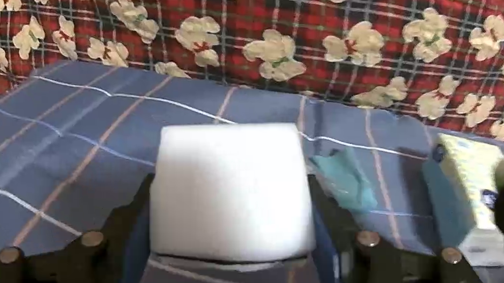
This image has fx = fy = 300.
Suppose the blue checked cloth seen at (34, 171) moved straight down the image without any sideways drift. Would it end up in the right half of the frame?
No.
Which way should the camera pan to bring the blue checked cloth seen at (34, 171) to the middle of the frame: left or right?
Left.
